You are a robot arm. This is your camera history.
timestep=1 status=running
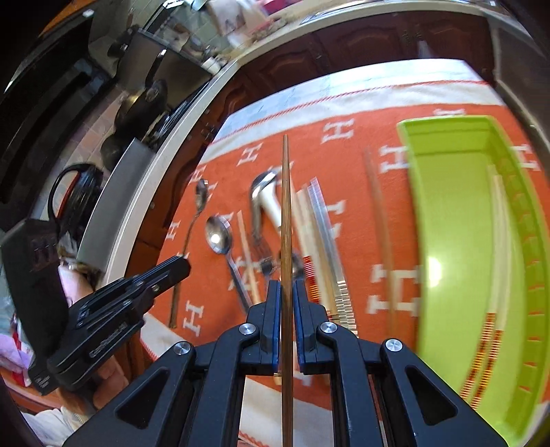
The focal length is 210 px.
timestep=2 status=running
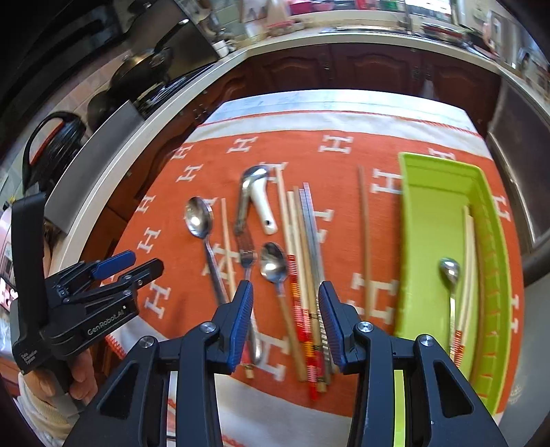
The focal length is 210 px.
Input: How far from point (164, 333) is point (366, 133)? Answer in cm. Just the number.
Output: 41.9
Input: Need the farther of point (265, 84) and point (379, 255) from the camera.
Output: point (265, 84)
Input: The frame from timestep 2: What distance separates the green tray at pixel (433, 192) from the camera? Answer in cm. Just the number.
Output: 21.6
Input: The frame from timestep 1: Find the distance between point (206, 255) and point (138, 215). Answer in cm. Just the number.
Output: 25.4
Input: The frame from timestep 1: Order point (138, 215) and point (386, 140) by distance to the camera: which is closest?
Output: point (386, 140)
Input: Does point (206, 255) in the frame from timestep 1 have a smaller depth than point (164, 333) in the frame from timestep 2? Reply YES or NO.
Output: NO
